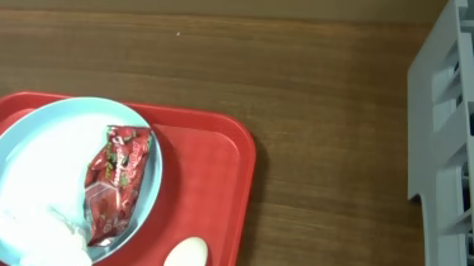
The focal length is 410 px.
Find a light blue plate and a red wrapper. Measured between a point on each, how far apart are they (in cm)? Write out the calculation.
Light blue plate: pixel (31, 174), depth: about 41.1 cm
Red wrapper: pixel (115, 172), depth: about 38.0 cm
Difference across the image: about 9.2 cm
Depth difference = 41.1 - 38.0 = 3.1 cm
Straight-line distance = sqrt(difference across the image^2 + depth difference^2) = sqrt(9.2^2 + 3.1^2) = 9.7 cm
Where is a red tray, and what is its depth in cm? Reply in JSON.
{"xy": [205, 141], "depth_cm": 40.6}
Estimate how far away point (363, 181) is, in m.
0.373
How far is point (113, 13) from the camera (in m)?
0.508
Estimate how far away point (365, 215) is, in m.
0.358
